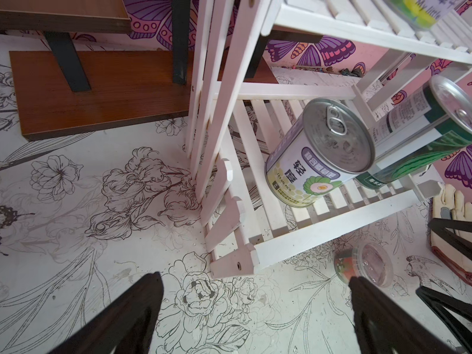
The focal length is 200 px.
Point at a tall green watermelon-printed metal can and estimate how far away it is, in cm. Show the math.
Pixel: (437, 122)
Endpoints: (399, 103), (428, 164)
Size in pixels = sqrt((428 - 399)**2 + (164 - 103)**2) = 68 px
Real size ~ 7.0 cm
Depth = focal length * real size / size in pixels = 200 * 7.0 / 68 = 20.6 cm
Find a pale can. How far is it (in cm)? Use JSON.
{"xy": [325, 150], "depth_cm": 15.9}
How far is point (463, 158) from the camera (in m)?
0.599
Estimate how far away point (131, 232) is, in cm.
27.0
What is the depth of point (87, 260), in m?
0.242
